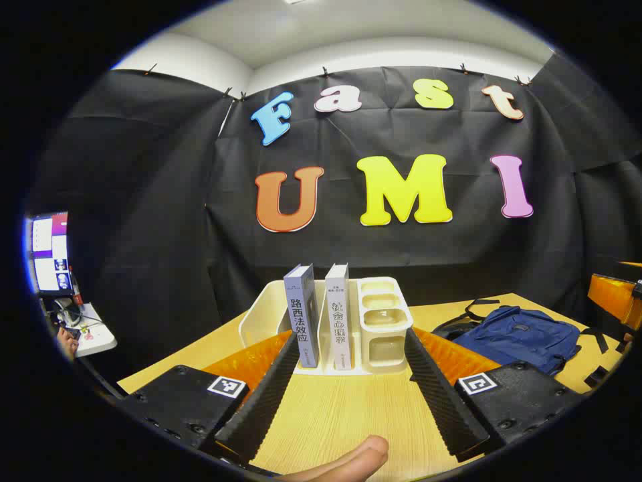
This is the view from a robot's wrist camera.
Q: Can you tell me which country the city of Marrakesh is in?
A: Marrakesh is in Morocco.
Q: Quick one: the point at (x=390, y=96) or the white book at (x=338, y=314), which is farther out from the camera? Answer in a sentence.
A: The point at (x=390, y=96) is more distant.
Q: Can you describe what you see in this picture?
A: Two gripper fingers reach over a wooden table with two books in a white organizer and a blue bag, in front of a black cloth backdrop with colourful letters.
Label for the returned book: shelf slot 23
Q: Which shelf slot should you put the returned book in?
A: Shelf slot 23
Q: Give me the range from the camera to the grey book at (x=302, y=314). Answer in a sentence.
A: The grey book at (x=302, y=314) sits about 0.36 m away.
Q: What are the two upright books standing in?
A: The two books are standing in a white organizer on the table.
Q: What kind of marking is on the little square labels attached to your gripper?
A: Black-and-white square marker patterns
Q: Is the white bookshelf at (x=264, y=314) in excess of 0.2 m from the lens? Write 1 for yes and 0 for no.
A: 1
